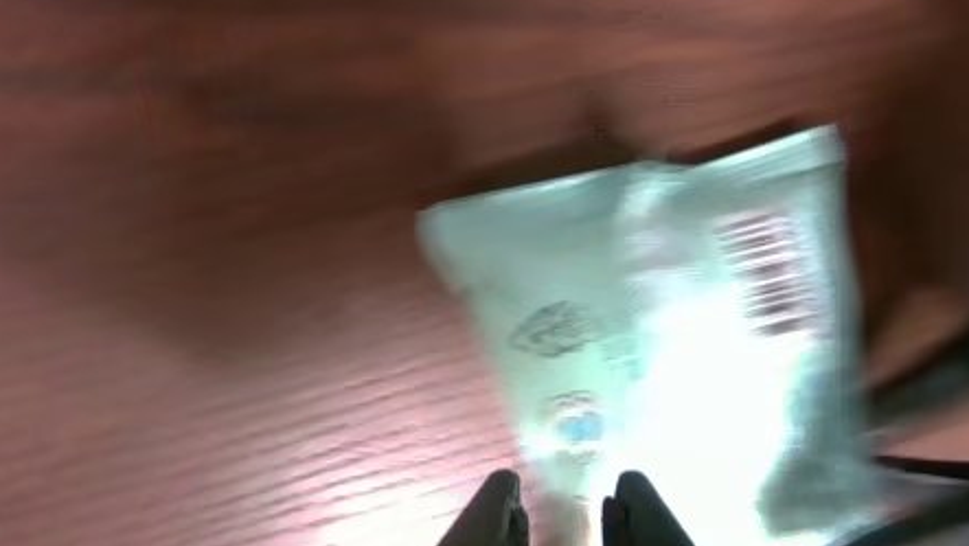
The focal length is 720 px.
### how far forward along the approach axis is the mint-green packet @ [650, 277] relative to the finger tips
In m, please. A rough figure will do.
Approx. 0.06 meters.

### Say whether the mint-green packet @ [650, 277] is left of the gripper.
No.

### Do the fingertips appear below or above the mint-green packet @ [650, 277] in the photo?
Below.

